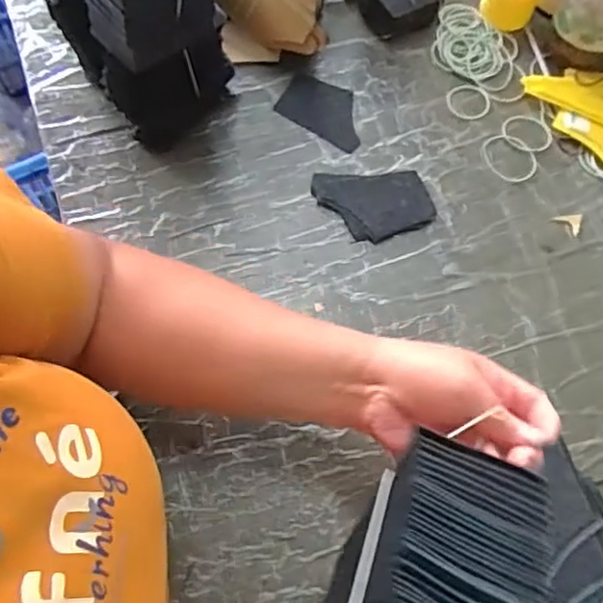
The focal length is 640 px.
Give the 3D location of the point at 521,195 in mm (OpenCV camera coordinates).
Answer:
(203, -98, 593)

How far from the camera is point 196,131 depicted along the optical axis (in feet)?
1.96

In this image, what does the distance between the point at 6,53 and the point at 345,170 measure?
30.03 inches

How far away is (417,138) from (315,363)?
304 mm

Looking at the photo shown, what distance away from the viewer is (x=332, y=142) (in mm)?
607

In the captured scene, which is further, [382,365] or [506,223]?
[506,223]

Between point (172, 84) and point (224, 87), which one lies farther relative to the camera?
point (224, 87)

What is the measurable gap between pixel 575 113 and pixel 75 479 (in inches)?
21.53

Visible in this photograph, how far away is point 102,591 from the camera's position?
0.959ft

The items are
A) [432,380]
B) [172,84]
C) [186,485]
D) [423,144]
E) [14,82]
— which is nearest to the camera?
[432,380]

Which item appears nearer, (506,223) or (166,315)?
(166,315)

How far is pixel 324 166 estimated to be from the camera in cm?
59.4

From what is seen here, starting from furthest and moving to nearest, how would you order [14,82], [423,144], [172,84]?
1. [14,82]
2. [423,144]
3. [172,84]

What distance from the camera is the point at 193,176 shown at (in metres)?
0.58

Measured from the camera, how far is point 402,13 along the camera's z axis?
63.6cm

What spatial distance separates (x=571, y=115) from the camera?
608 millimetres

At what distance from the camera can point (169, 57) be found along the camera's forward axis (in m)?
0.52

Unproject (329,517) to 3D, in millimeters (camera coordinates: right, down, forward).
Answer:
(21, 157, 467)

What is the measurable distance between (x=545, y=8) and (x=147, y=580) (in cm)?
65.4

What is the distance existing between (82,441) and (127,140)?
36.3cm

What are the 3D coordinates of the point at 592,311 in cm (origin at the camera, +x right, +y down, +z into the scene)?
(24.7, 0.9, 54.4)

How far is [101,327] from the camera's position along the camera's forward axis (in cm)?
41.0

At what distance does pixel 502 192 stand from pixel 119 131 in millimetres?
358
